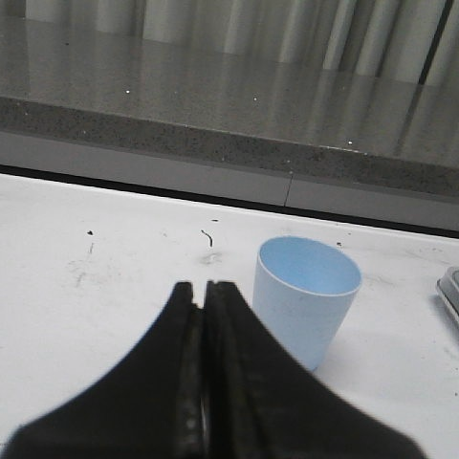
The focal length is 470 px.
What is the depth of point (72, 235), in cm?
47.5
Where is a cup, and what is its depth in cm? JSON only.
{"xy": [307, 281], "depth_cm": 37.8}
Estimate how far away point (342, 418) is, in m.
0.064
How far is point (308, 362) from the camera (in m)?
0.341
